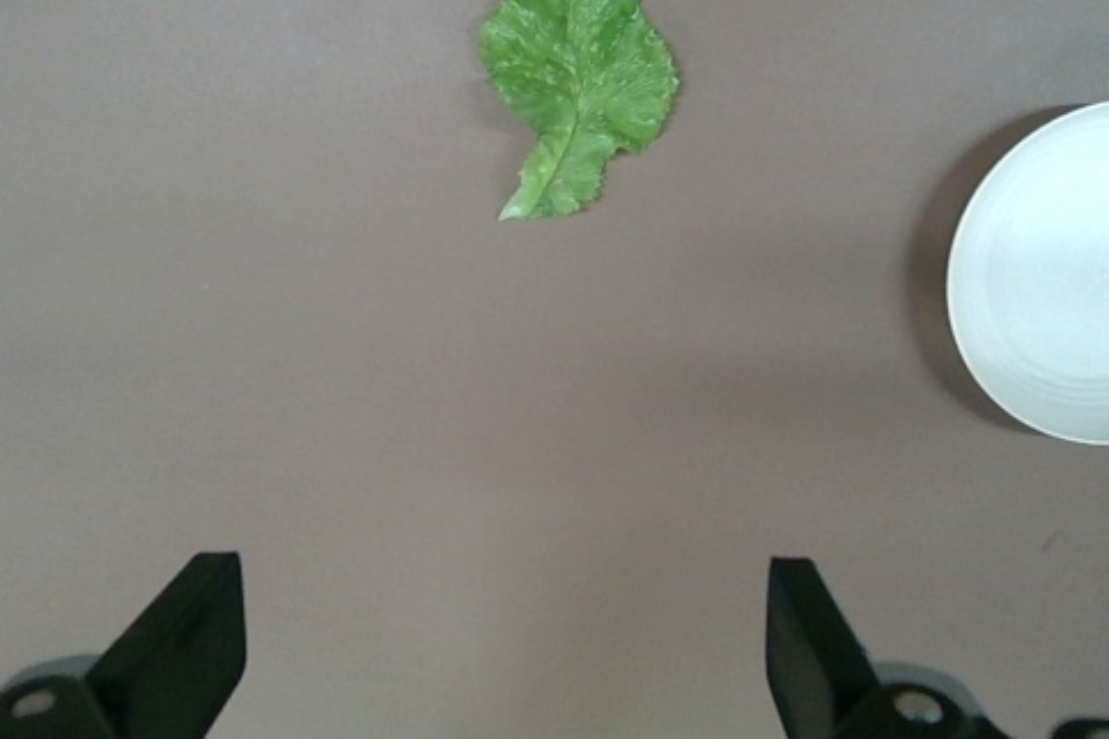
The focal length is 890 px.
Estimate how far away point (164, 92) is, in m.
0.594
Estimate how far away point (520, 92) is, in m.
0.573
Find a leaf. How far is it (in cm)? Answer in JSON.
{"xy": [577, 60], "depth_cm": 57.3}
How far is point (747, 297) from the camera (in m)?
0.604
